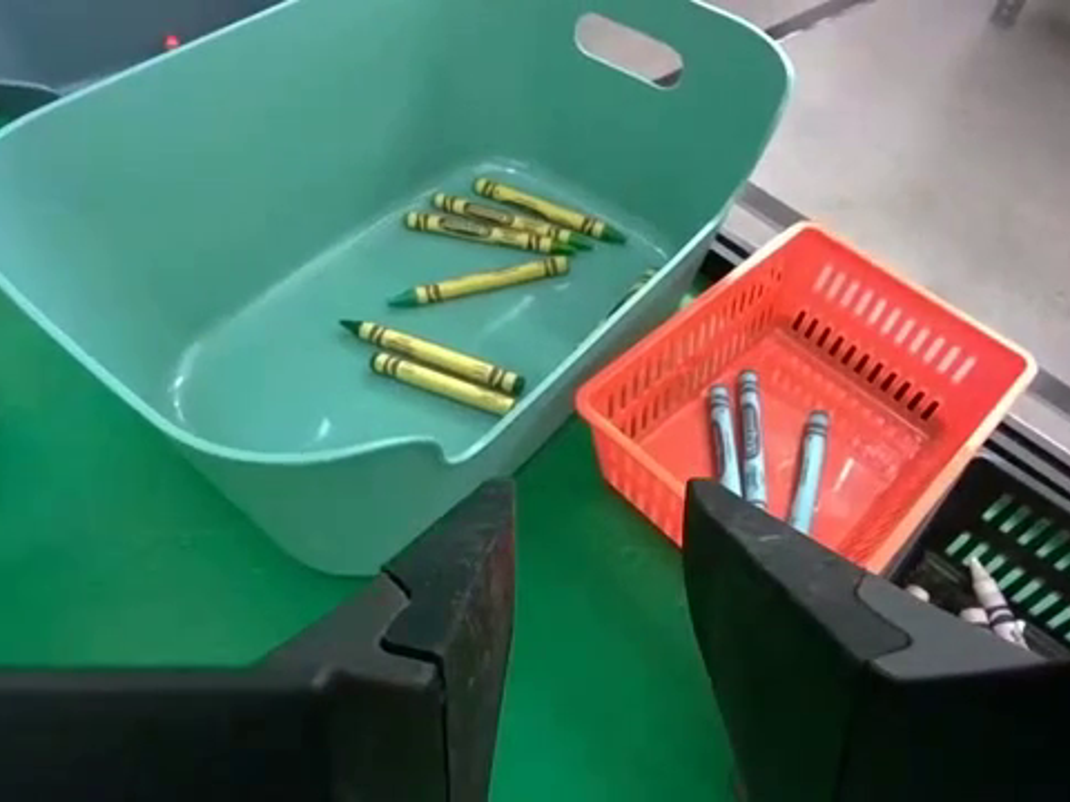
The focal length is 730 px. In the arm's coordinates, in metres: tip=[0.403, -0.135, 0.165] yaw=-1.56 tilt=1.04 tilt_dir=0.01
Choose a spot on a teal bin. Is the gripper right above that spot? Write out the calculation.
Teal bin: at (181, 208)
Where the gripper would land: (575, 764)
Error right in the picture ≈ -0.159 m
Error up in the picture ≈ 0.187 m
Picture right, in the arm's axes = (cos(yaw), sin(yaw)) = (cos(-1.56), sin(-1.56)) = (0.011, -1.000)
Picture up, in the arm's axes = (-sin(yaw), cos(yaw)) = (1.000, 0.011)
Move = error right · picture right + error up · picture up = -0.159 · (0.011, -1.000) + 0.187 · (1.000, 0.011) = (0.185, 0.161) m
Target = tip + move = (0.403, -0.135) + (0.185, 0.161) = (0.588, 0.026) m
Length of the move = √(0.185² + 0.161²) = 0.245 m
Lined up (within 0.02 m)? 0.245 ≥ 0.02, so no
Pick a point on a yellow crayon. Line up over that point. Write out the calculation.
Yellow crayon: at (388, 366)
Where the gripper would land: (575, 764)
Error right in the picture ≈ -0.080 m
Error up in the picture ≈ 0.157 m
Picture right, in the arm's axes = (cos(yaw), sin(yaw)) = (cos(-1.56), sin(-1.56)) = (0.011, -1.000)
Picture up, in the arm's axes = (-sin(yaw), cos(yaw)) = (1.000, 0.011)
Move = error right · picture right + error up · picture up = -0.080 · (0.011, -1.000) + 0.157 · (1.000, 0.011) = (0.156, 0.082) m
Target = tip + move = (0.403, -0.135) + (0.156, 0.082) = (0.559, -0.053) m
Length of the move = √(0.156² + 0.082²) = 0.176 m
Lined up to begin with (within 0.02 m)? 0.176 ≥ 0.02, so no
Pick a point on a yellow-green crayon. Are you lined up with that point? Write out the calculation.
Yellow-green crayon: at (567, 219)
Where the gripper would land: (575, 764)
Error right in the picture ≈ 0.000 m
Error up in the picture ≈ 0.261 m
Picture right, in the arm's axes = (cos(yaw), sin(yaw)) = (cos(-1.56), sin(-1.56)) = (0.011, -1.000)
Picture up, in the arm's axes = (-sin(yaw), cos(yaw)) = (1.000, 0.011)
Move = error right · picture right + error up · picture up = 0.000 · (0.011, -1.000) + 0.261 · (1.000, 0.011) = (0.261, 0.003) m
Target = tip + move = (0.403, -0.135) + (0.261, 0.003) = (0.664, -0.132) m
Length of the move = √(0.261² + 0.003²) = 0.261 m
Lined up (within 0.02 m)? 0.261 ≥ 0.02, so no
